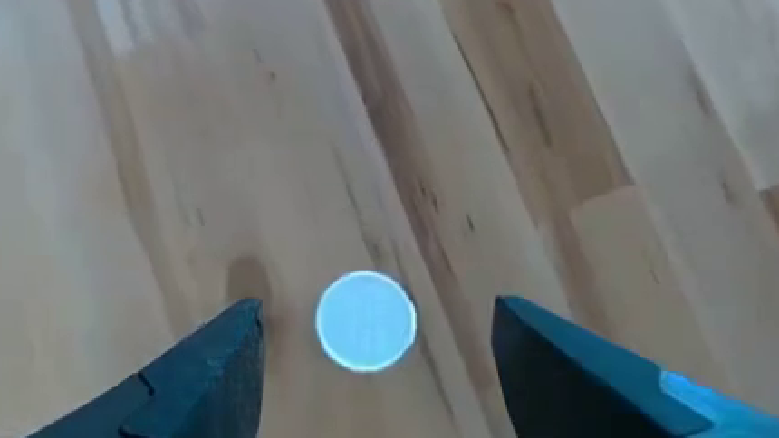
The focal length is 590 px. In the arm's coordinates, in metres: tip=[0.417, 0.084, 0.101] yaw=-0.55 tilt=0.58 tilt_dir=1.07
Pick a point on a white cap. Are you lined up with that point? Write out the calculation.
White cap: at (366, 312)
Where the gripper would land: (378, 328)
Offset right in the image ≈ -0.003 m
Offset up in the image ≈ 0.004 m
Image right, in the arm's axes = (cos(yaw), sin(yaw)) = (cos(-0.55), sin(-0.55)) = (0.853, -0.523)
Image up, in the arm's axes = (-sin(yaw), cos(yaw)) = (0.523, 0.853)
Move = offset right × image right + offset up × image up = -0.003 × (0.853, -0.523) + 0.004 × (0.523, 0.853) = (0.000, 0.005) m
New position = tip + move = (0.417, 0.084) + (0.000, 0.005) = (0.417, 0.089) m
Length of the move = √(0.000² + 0.005²) = 0.005 m
Lined up (within 0.02 m)? 0.005 < 0.02, so yes
